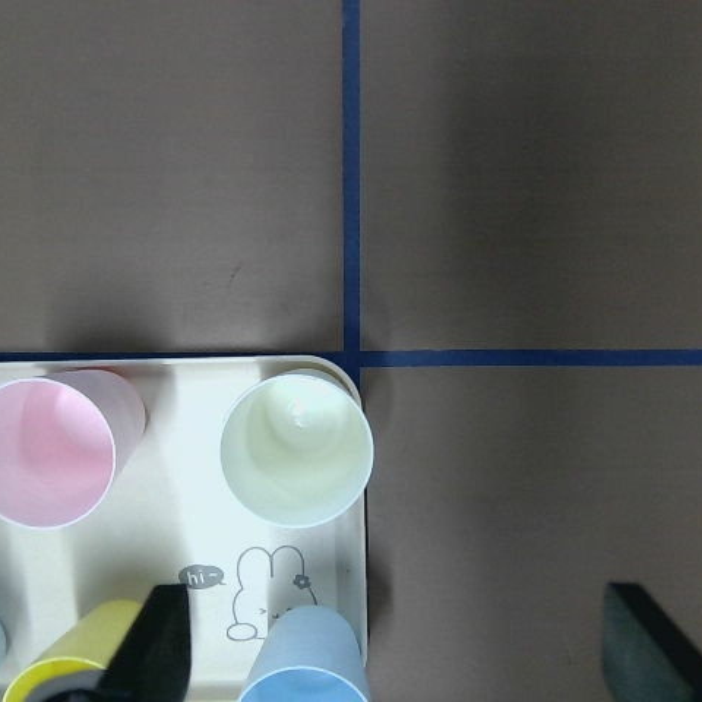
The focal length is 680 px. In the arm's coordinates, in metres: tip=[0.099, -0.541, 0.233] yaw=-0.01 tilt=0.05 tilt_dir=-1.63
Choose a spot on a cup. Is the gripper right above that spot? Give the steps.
Cup: pixel (46, 442)
Where the gripper would land: (372, 389)
Offset right in the image ~ -0.182 m
Offset up in the image ~ -0.022 m
Image right, in the arm's axes = (cos(yaw), sin(yaw)) = (cos(-0.01), sin(-0.01)) = (1.000, -0.010)
Image up, in the arm's axes = (-sin(yaw), cos(yaw)) = (0.010, 1.000)
Move = offset right * image right + offset up * image up = -0.182 * (1.000, -0.010) + (-0.022) * (0.010, 1.000) = (-0.182, -0.020) m
Target = tip + move = (0.099, -0.541) + (-0.182, -0.020) = (-0.083, -0.561) m
Distance to move = sqrt((-0.182)**2 + (-0.020)**2) = 0.183 m
Lined up (within 0.02 m)? 0.183 >= 0.02, so no
